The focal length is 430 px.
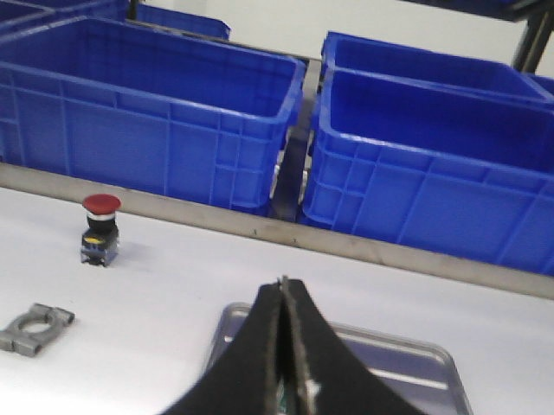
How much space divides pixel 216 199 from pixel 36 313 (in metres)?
0.266

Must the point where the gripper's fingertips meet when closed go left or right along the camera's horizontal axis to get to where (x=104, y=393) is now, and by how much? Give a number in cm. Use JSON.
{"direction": "left", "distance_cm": 13.7}

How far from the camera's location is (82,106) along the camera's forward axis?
547mm

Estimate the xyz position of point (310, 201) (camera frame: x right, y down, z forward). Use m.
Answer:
(0.050, 0.005, 0.590)

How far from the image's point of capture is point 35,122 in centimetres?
57.0

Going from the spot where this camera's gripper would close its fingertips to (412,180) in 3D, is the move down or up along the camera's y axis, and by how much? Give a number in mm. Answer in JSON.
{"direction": "up", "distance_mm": 54}

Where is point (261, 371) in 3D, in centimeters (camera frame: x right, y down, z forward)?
(-0.2, 3.0, 7.3)

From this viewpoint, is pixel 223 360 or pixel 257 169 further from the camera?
pixel 257 169

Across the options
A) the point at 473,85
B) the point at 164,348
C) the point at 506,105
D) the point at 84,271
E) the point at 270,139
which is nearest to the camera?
the point at 164,348

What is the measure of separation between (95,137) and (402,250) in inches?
17.35

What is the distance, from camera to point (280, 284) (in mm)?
115

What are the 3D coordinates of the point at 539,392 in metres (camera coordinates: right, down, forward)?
(0.268, 0.196, 0.432)

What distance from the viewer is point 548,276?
58.7 centimetres

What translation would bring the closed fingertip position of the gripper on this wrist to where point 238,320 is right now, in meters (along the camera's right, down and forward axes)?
(-0.040, 0.095, 0.326)

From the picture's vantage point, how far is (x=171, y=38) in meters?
0.795

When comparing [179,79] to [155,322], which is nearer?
[155,322]

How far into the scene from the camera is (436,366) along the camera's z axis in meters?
0.433

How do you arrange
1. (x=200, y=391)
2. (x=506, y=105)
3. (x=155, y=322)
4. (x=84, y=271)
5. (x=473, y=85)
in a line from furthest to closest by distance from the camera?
(x=473, y=85) > (x=506, y=105) > (x=84, y=271) > (x=155, y=322) > (x=200, y=391)

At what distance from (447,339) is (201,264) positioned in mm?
296

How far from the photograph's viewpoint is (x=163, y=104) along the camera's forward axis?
1.734ft

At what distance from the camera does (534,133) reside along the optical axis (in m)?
0.786

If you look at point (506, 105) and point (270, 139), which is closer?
point (270, 139)

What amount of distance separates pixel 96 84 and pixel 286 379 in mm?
521

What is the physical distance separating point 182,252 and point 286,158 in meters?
0.301

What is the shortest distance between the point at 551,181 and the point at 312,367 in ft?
1.776

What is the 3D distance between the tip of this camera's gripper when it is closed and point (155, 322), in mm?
339

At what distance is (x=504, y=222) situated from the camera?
0.552m
